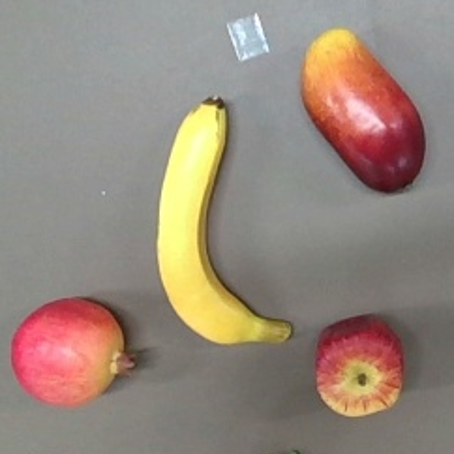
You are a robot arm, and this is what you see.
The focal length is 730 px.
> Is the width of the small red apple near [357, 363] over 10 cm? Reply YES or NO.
NO
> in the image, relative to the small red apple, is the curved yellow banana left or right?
left
